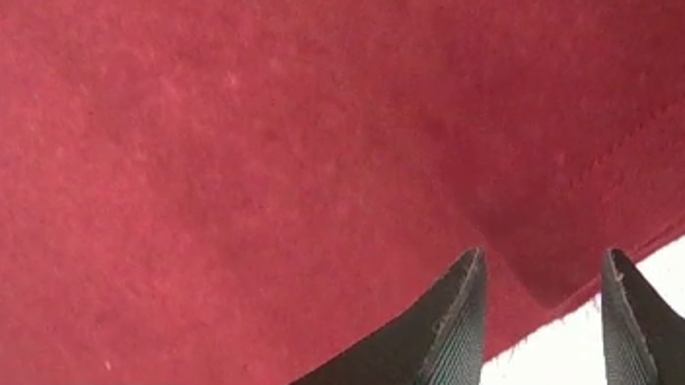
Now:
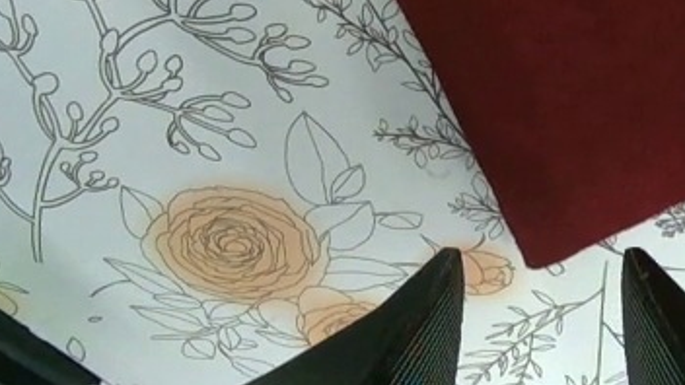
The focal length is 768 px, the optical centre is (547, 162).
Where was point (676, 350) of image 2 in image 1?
on the gripper
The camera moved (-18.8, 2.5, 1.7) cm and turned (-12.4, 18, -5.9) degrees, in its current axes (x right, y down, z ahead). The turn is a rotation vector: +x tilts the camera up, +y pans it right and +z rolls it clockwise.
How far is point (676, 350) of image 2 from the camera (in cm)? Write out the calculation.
In image 1: it moves with the camera, so can't triangulate
Estimated depth ≈ 9.3 cm
